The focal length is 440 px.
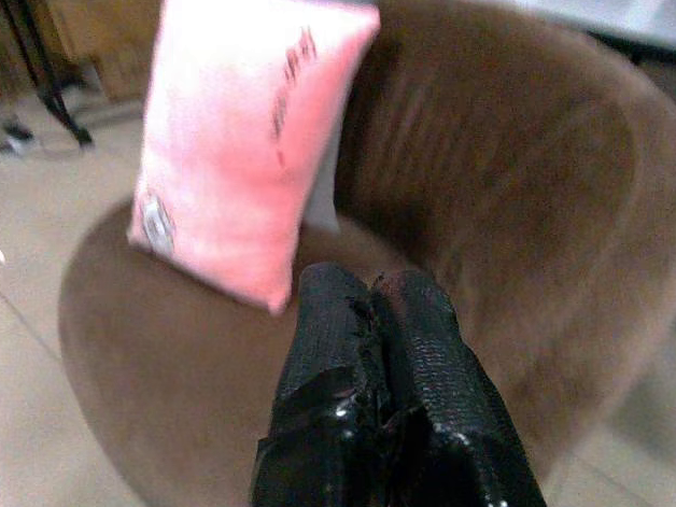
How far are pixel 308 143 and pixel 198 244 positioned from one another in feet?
0.64

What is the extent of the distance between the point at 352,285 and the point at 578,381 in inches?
14.48

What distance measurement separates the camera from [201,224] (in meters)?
0.55

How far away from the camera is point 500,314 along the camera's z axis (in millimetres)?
450

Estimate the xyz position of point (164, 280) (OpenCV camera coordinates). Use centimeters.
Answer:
(-24.6, 3.8, 61.7)

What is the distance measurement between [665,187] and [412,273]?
45.8 cm

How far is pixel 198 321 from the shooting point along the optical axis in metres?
0.57

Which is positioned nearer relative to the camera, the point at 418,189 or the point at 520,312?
the point at 520,312

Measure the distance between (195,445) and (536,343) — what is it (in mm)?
366

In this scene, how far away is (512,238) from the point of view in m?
0.50

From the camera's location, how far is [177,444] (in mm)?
475

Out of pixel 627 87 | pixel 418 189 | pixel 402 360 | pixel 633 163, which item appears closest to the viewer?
pixel 402 360

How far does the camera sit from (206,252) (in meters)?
0.56

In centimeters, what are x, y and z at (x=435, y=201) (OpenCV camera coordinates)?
(14.5, -7.7, 64.8)

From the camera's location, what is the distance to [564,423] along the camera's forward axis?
379 millimetres

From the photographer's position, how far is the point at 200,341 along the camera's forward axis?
553 mm

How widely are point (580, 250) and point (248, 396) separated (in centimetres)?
38.7

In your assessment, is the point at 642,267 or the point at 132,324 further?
the point at 132,324

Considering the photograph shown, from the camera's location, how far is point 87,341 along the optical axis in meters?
0.56

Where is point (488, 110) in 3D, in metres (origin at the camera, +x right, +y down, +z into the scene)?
(0.202, -0.193, 0.585)

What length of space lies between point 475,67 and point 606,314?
39.0 centimetres

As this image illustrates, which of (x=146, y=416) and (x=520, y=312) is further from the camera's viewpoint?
(x=146, y=416)

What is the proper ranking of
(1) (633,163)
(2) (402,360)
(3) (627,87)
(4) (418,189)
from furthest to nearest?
(4) (418,189)
(3) (627,87)
(1) (633,163)
(2) (402,360)
